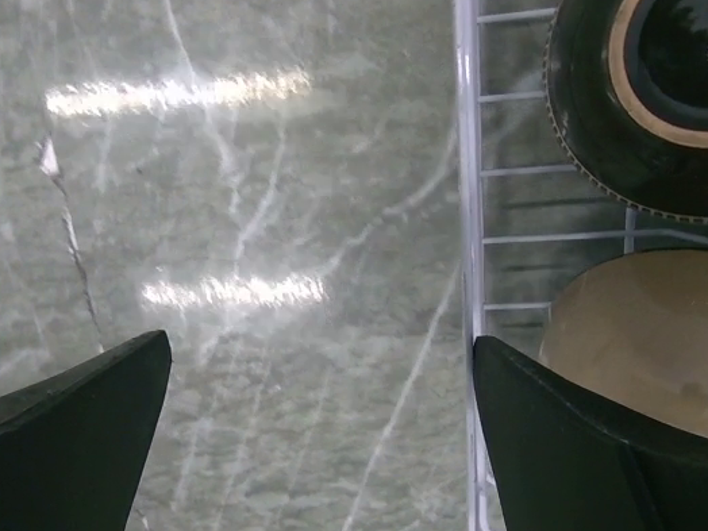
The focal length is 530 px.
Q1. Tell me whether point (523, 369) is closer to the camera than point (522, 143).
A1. yes

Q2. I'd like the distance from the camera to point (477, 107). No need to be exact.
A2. 24 centimetres

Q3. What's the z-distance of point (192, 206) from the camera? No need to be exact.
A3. 27 centimetres

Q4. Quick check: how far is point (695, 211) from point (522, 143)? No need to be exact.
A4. 9 centimetres

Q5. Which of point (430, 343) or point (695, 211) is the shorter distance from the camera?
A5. point (695, 211)

